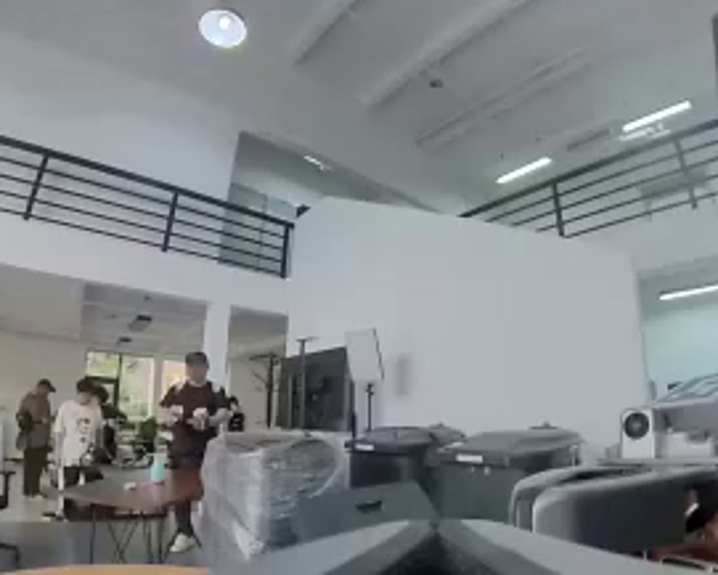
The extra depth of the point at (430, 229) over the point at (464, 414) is 0.77 m.
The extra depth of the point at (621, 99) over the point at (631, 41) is 1.12 m.
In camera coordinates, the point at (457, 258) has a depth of 3.39 m.
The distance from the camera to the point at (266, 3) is 5.33 m.
